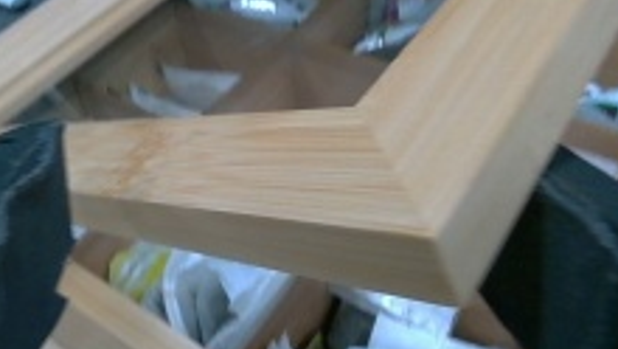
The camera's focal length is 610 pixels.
3D distance between pixel <411, 215> and pixel <391, 187> ... 6 millimetres
3D distance between pixel <113, 243> and pixel <304, 294> ... 72 millimetres
3D distance between pixel <49, 237> and pixel <532, 333> ... 67 millimetres
deeper object, pixel <532, 333> vs pixel <71, 311> ... pixel <71, 311>
lens-to-pixel <411, 215> distance ... 73 millimetres
